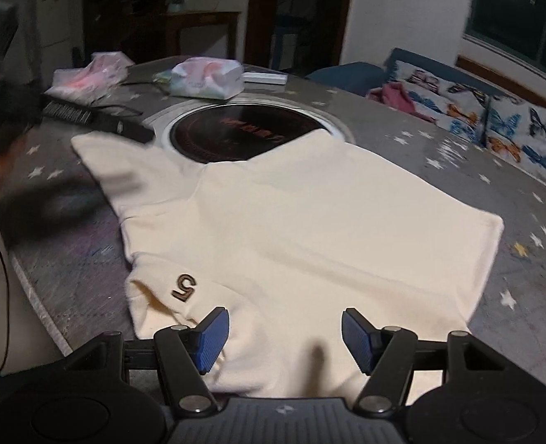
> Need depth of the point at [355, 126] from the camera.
48.5 cm
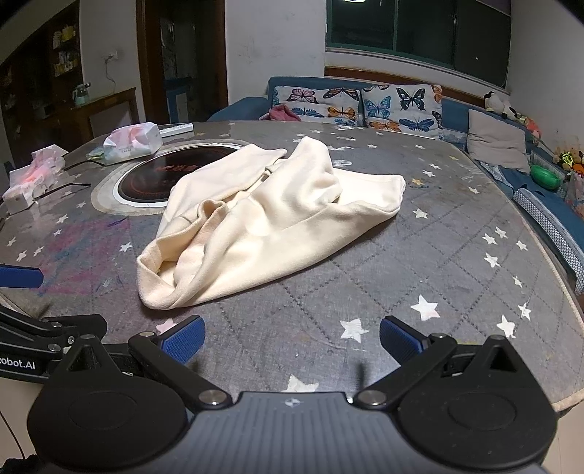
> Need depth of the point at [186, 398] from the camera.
5.8 cm
